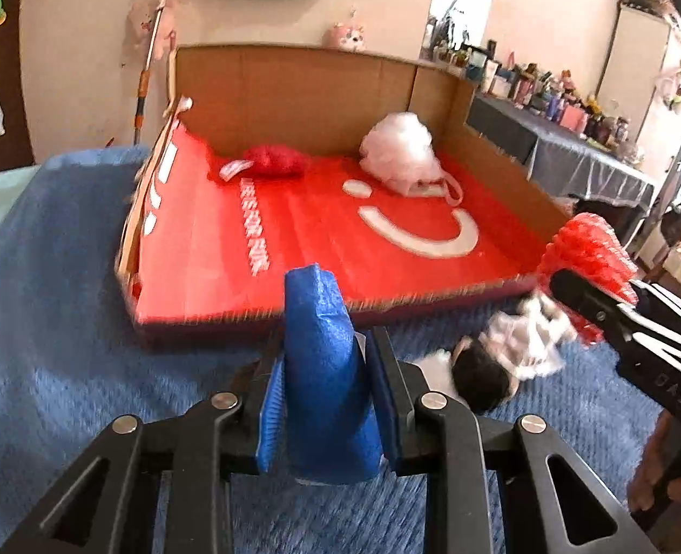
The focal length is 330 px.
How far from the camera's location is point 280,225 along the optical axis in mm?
279

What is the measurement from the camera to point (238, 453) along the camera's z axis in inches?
2.55

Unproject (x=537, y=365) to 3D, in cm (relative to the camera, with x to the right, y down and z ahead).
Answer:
(14.7, 6.8, 21.2)

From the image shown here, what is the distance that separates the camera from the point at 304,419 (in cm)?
9.8

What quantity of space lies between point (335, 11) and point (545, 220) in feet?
3.817

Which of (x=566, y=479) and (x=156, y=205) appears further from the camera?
(x=156, y=205)

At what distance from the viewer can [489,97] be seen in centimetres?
108.3

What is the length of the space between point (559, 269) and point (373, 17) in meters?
1.298

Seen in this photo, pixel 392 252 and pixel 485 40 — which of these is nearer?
pixel 392 252

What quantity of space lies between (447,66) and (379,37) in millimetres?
335

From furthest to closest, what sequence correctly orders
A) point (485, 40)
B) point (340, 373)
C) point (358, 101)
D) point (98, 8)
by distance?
point (485, 40) → point (98, 8) → point (358, 101) → point (340, 373)

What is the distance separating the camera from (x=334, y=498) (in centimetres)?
14.0

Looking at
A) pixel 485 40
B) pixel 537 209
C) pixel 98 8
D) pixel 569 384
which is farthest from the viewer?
pixel 485 40

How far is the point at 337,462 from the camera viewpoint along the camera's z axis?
0.096 m

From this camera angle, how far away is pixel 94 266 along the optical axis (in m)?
0.204

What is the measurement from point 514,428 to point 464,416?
0.015 meters

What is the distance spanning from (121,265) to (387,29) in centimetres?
136.1

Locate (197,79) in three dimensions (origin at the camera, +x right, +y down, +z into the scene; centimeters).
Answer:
(-14.9, -20.4, 28.0)

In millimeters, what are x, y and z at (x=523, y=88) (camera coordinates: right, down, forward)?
(836, -819, 1155)

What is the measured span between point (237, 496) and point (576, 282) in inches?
7.93

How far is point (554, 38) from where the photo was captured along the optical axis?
1132 mm

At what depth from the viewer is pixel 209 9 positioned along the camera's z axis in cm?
82.4
